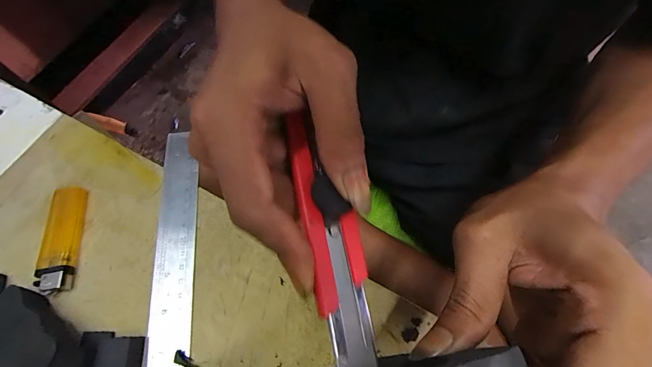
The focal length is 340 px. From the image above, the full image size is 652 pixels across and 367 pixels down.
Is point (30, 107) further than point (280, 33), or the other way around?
point (30, 107)

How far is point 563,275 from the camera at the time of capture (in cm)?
12.9

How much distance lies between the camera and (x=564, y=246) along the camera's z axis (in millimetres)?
134

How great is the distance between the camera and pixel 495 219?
5.91 inches

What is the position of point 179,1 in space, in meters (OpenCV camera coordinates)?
(-0.467, -0.580, 1.073)

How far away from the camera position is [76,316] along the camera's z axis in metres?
0.235

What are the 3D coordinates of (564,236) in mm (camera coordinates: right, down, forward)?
(97, 21, 137)

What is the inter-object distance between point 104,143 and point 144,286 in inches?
5.31

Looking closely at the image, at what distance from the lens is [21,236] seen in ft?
0.886

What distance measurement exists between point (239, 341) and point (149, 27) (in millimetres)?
1083

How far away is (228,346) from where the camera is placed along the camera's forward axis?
0.726 ft

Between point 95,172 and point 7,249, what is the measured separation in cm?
8.5

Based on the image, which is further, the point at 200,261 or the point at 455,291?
the point at 200,261

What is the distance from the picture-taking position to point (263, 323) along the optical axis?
226 millimetres

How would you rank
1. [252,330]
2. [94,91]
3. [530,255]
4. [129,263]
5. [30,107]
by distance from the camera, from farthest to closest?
1. [94,91]
2. [30,107]
3. [129,263]
4. [252,330]
5. [530,255]

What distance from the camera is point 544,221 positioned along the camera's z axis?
0.477 ft

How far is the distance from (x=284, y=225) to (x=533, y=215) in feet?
0.358

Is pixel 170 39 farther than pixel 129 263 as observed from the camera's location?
Yes

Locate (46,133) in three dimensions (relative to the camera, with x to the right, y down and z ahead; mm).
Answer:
(-255, -46, 308)

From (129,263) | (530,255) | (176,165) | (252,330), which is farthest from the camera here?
(176,165)

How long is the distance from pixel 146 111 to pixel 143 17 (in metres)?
0.388

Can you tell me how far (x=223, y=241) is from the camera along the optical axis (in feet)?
0.816

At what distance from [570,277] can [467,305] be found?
4.0cm
